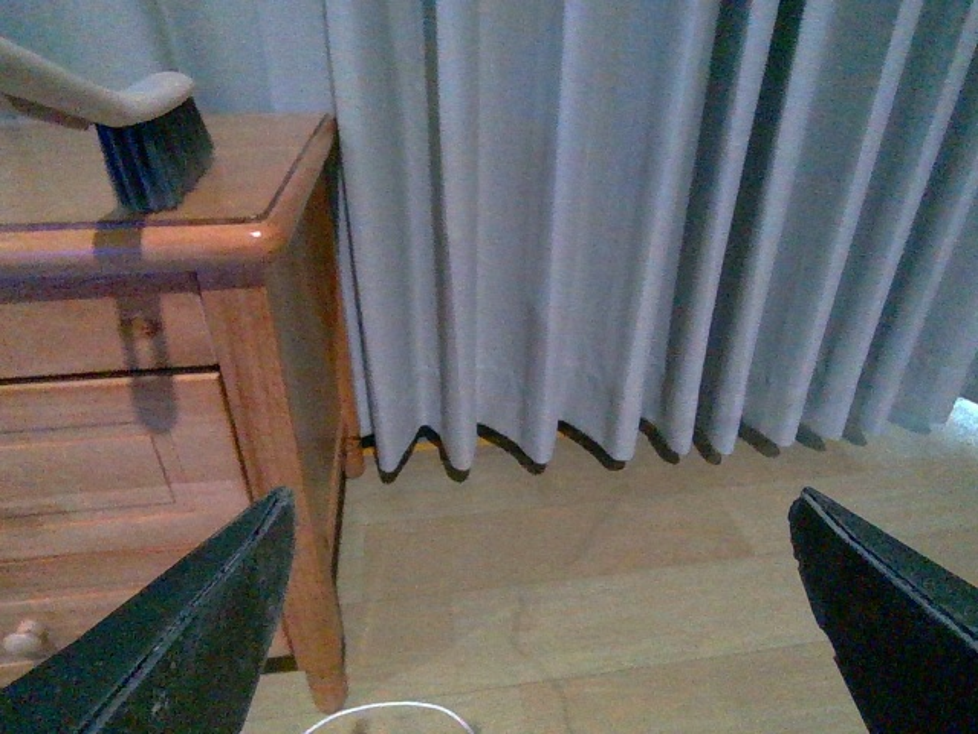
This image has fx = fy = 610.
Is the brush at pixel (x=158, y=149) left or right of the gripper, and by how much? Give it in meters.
left: 0.218 m
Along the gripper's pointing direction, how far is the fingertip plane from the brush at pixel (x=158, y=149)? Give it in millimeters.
325 mm
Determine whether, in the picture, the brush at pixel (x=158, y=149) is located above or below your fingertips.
above
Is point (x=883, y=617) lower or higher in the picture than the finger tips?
lower
